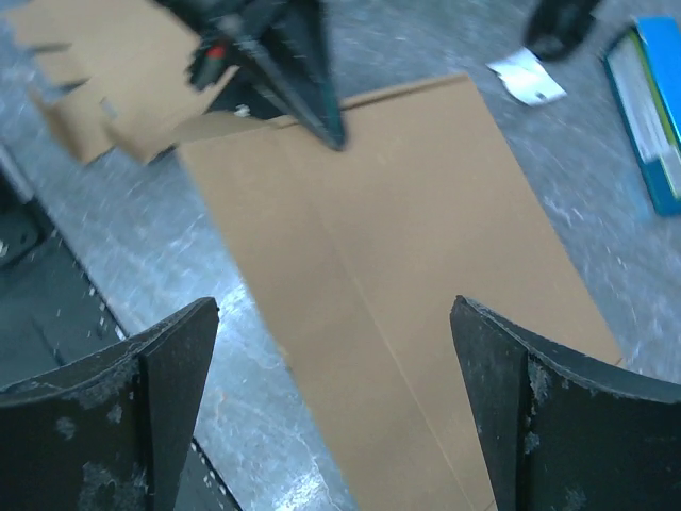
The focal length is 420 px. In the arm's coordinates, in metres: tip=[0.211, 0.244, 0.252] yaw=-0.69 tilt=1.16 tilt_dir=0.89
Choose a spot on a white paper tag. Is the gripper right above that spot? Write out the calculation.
White paper tag: at (528, 82)
Going straight down, the gripper lands at: (337, 329)
Error right in the picture ~ 0.201 m
Error up in the picture ~ 0.269 m
Picture right, in the arm's axes = (cos(yaw), sin(yaw)) = (cos(-0.69), sin(-0.69)) = (0.771, -0.637)
Picture up, in the arm's axes = (-sin(yaw), cos(yaw)) = (0.637, 0.771)
Move = error right * picture right + error up * picture up = 0.201 * (0.771, -0.637) + 0.269 * (0.637, 0.771) = (0.326, 0.079) m
Target = tip + move = (0.211, 0.244) + (0.326, 0.079) = (0.537, 0.323) m
Length of the move = sqrt(0.326**2 + 0.079**2) = 0.335 m
Lined up (within 0.02 m)? 0.335 >= 0.02, so no
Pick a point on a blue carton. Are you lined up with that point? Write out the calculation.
Blue carton: at (642, 59)
Going straight down, the gripper lands at: (337, 329)
Error right in the picture ~ 0.292 m
Error up in the picture ~ 0.263 m
Picture right, in the arm's axes = (cos(yaw), sin(yaw)) = (cos(-0.69), sin(-0.69)) = (0.771, -0.637)
Picture up, in the arm's axes = (-sin(yaw), cos(yaw)) = (0.637, 0.771)
Move = error right * picture right + error up * picture up = 0.292 * (0.771, -0.637) + 0.263 * (0.637, 0.771) = (0.393, 0.017) m
Target = tip + move = (0.211, 0.244) + (0.393, 0.017) = (0.604, 0.261) m
Length of the move = sqrt(0.393**2 + 0.017**2) = 0.393 m
Lined up (within 0.02 m)? 0.393 >= 0.02, so no
